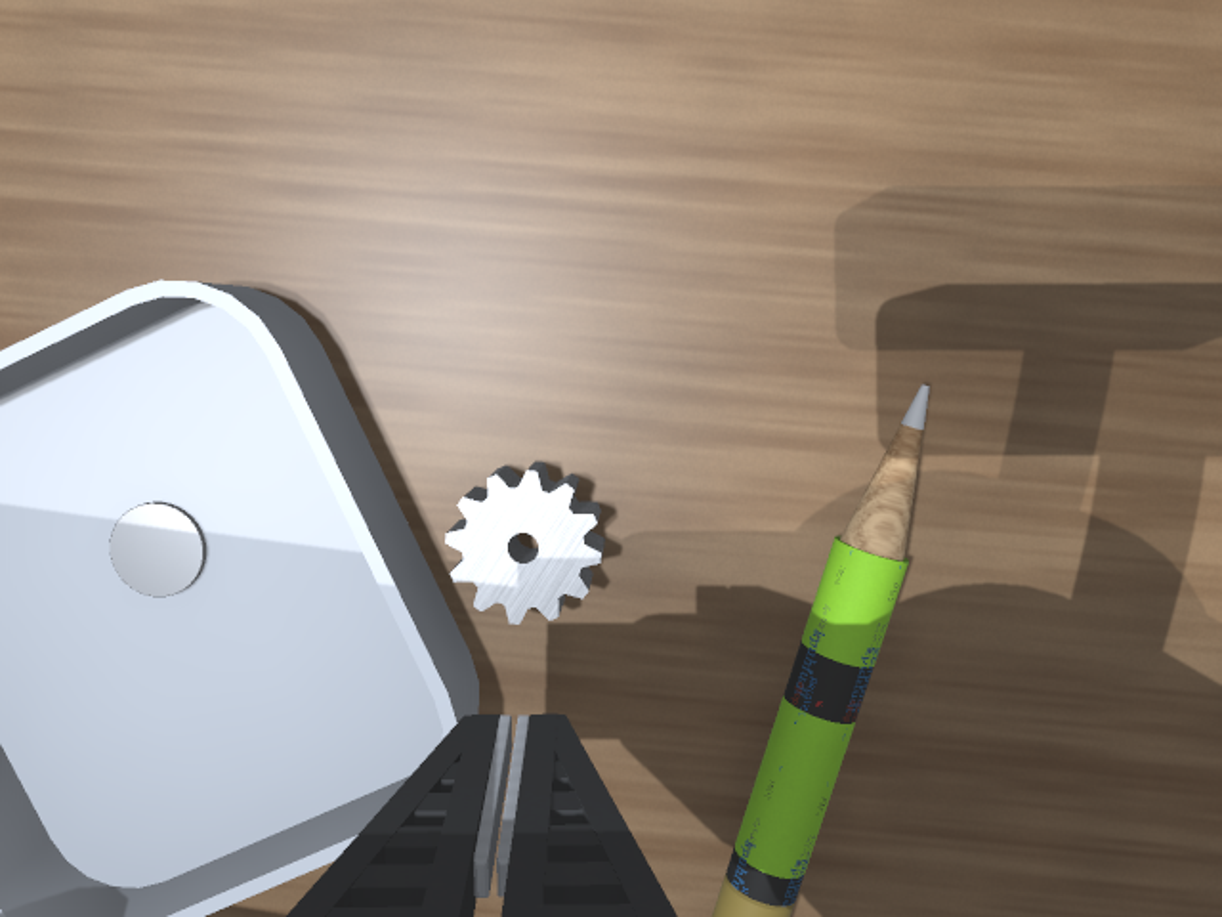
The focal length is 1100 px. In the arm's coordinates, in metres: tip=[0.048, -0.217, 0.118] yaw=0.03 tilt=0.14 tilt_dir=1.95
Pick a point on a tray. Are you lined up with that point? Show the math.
Tray: pixel (226, 671)
Going straight down, the gripper lands at: (577, 551)
Gap right in the picture ≈ -0.084 m
Gap up in the picture ≈ -0.031 m
Picture right, in the arm's axes = (cos(yaw), sin(yaw)) = (cos(0.03), sin(0.03)) = (1.000, 0.030)
Picture up, in the arm's axes = (-sin(yaw), cos(yaw)) = (-0.030, 1.000)
Move = gap right × picture right + gap up × picture up = -0.084 × (1.000, 0.030) + (-0.031) × (-0.030, 1.000) = (-0.083, -0.034) m
Target = tip + move = (0.048, -0.217) + (-0.083, -0.034) = (-0.035, -0.251) m
Distance to move = √((-0.083)² + (-0.034)²) = 0.090 m
Lined up (within 0.02 m)? 0.090 ≥ 0.02, so no
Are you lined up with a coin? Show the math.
Coin: pixel (157, 549)
Going straight down, the gripper lands at: (577, 551)
Gap right in the picture ≈ -0.098 m
Gap up in the picture ≈ -0.002 m
Picture right, in the arm's axes = (cos(yaw), sin(yaw)) = (cos(0.03), sin(0.03)) = (1.000, 0.030)
Picture up, in the arm's axes = (-sin(yaw), cos(yaw)) = (-0.030, 1.000)
Move = gap right × picture right + gap up × picture up = -0.098 × (1.000, 0.030) + (-0.002) × (-0.030, 1.000) = (-0.098, -0.005) m
Target = tip + move = (0.048, -0.217) + (-0.098, -0.005) = (-0.050, -0.222) m
Distance to move = √((-0.098)² + (-0.005)²) = 0.098 m
Lined up (within 0.02 m)? 0.098 ≥ 0.02, so no
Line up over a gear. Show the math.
Gear: pixel (516, 562)
Going straight down, the gripper lands at: (577, 551)
Gap right in the picture ≈ -0.013 m
Gap up in the picture ≈ -0.003 m
Picture right, in the arm's axes = (cos(yaw), sin(yaw)) = (cos(0.03), sin(0.03)) = (1.000, 0.030)
Picture up, in the arm's axes = (-sin(yaw), cos(yaw)) = (-0.030, 1.000)
Move = gap right × picture right + gap up × picture up = -0.013 × (1.000, 0.030) + (-0.003) × (-0.030, 1.000) = (-0.013, -0.003) m
Target = tip + move = (0.048, -0.217) + (-0.013, -0.003) = (0.035, -0.220) m
Distance to move = √((-0.013)² + (-0.003)²) = 0.013 m
Lined up before the move (within 0.02 m)? 0.013 < 0.02, so yes
